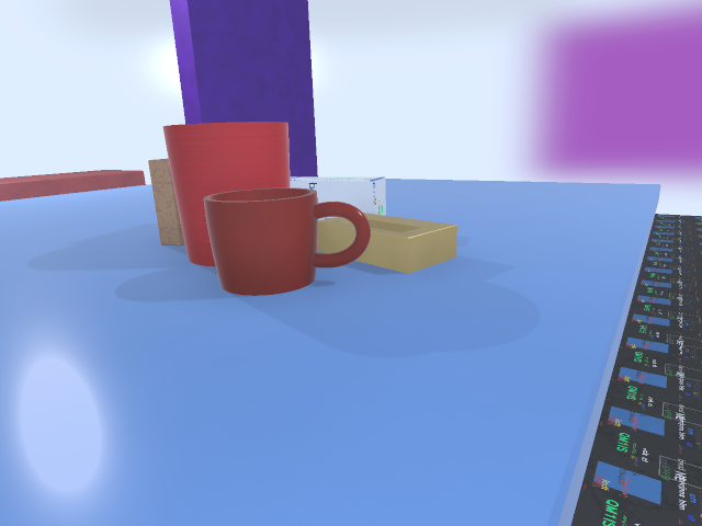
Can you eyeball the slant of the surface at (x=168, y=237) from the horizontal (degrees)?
About 90 deg
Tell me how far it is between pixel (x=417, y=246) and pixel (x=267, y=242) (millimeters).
About 109 mm
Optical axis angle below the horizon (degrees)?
About 15 deg
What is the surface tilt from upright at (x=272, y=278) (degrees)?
About 7 deg
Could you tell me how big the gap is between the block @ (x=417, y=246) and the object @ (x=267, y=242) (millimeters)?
About 30 mm
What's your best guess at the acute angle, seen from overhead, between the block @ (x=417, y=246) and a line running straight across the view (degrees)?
About 47 deg
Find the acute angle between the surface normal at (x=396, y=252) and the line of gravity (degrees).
About 90 deg
